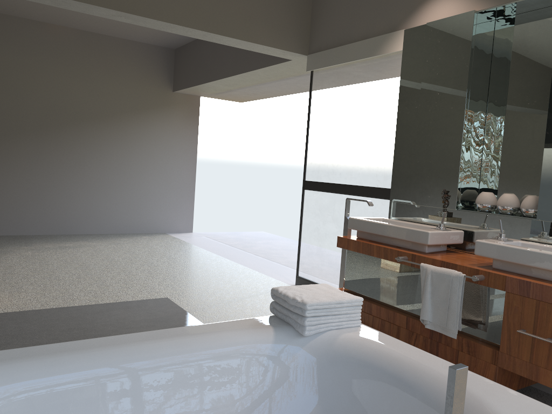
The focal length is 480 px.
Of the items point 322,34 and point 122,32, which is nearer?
point 322,34

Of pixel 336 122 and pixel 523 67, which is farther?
pixel 336 122

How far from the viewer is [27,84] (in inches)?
261

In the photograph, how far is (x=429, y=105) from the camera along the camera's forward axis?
11.3 feet

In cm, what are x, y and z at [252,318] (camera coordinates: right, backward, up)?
(-11, -212, -52)

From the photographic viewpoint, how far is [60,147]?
6.94m

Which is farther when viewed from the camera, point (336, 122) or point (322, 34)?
point (336, 122)

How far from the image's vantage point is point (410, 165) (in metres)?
3.61

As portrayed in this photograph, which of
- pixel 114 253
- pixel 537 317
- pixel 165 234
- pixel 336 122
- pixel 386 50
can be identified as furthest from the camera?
pixel 165 234

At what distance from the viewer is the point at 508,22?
3.21 meters

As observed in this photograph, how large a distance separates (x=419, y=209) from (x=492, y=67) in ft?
3.61

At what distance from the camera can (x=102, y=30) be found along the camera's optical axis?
690 centimetres

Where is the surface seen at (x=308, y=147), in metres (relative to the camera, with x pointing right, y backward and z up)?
(0.52, -7.66, 0.88)

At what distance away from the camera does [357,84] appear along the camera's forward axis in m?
7.01

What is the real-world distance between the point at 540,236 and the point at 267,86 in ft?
15.0

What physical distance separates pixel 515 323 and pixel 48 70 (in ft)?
21.9

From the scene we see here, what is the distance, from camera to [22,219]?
676 centimetres

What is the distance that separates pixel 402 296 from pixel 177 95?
19.1 feet

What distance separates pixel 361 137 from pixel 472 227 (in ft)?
12.1

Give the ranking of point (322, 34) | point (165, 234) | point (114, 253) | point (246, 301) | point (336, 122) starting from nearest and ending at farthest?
point (246, 301), point (322, 34), point (114, 253), point (336, 122), point (165, 234)

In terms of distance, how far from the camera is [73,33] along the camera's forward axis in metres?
6.89

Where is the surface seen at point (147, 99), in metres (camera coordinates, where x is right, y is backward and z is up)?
(-2.03, -7.56, 1.63)

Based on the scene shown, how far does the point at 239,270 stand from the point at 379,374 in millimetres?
3738
